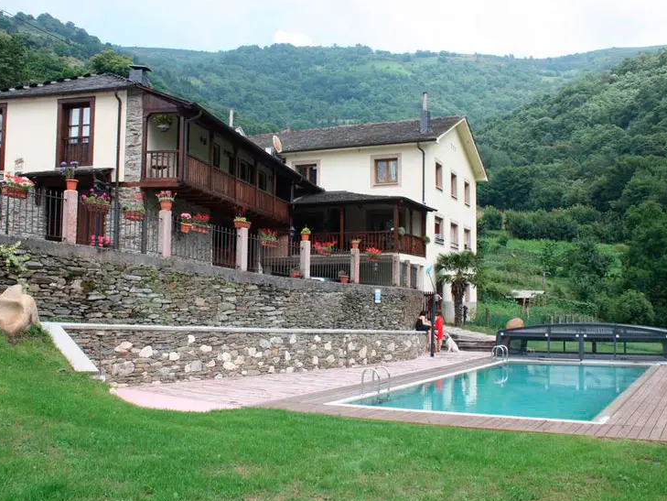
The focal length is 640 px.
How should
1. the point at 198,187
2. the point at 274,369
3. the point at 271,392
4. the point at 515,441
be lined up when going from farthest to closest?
the point at 198,187 > the point at 274,369 > the point at 271,392 > the point at 515,441

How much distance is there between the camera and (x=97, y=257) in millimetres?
11017

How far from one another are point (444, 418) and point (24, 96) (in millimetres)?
18606

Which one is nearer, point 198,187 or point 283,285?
point 283,285

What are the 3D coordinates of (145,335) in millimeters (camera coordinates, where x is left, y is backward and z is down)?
(3054, -10547, 1388)

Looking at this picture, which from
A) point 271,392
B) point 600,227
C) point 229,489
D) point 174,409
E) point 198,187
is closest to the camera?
point 229,489

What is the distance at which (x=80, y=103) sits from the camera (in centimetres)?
2090

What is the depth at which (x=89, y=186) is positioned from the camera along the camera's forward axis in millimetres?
20998

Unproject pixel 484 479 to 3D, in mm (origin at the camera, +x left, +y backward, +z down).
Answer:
(-1185, -4979, 1796)

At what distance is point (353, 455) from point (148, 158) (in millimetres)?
16540

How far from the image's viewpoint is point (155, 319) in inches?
473

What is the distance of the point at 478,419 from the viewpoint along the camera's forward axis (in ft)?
26.0

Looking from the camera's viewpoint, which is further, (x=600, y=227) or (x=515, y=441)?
(x=600, y=227)

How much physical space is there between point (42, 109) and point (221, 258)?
31.7 ft

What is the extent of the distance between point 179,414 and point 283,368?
6875 mm

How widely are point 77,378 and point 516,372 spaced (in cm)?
1338

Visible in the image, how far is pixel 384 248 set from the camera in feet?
91.1

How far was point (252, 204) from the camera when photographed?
23885 millimetres

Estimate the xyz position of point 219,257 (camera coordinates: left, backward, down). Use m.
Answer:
(2.83, -16.02, 0.18)

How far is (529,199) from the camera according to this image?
72901mm

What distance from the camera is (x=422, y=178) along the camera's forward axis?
99.7ft

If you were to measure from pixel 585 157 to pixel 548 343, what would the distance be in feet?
185

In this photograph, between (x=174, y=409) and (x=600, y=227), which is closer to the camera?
(x=174, y=409)
